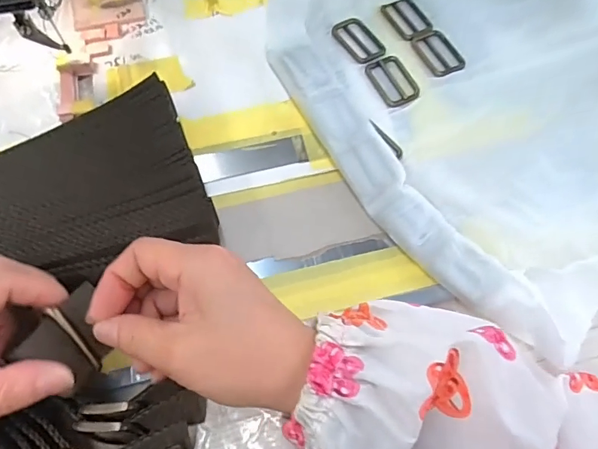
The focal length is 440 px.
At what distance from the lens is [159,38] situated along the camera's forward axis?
0.36 meters

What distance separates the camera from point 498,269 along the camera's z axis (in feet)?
0.90

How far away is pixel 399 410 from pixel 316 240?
13.9cm

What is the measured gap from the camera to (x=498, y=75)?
1.112ft

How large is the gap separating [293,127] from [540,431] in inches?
9.40

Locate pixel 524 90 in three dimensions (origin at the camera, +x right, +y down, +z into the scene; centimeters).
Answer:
(16.8, -10.0, 32.8)

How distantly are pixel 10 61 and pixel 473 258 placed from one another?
1.210 ft

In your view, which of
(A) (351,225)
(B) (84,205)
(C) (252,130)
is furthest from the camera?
(C) (252,130)

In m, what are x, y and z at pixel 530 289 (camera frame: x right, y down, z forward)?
(0.137, 0.038, 0.260)

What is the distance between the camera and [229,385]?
0.18 meters

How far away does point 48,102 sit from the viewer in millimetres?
327

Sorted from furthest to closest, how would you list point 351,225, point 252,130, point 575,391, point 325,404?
point 252,130 → point 351,225 → point 575,391 → point 325,404

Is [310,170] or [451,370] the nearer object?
[451,370]

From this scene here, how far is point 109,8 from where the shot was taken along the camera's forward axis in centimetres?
37.0

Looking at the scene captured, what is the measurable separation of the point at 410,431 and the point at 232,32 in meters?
0.32

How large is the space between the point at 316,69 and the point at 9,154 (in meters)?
0.21

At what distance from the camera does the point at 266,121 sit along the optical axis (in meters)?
0.33

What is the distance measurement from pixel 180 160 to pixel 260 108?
0.09 m

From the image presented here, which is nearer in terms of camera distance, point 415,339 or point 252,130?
point 415,339

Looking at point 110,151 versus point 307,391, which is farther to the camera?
point 110,151

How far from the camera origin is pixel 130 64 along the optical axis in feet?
1.14

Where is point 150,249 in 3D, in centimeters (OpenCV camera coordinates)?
(-6.9, 1.2, 20.5)

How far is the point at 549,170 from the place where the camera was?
304 mm
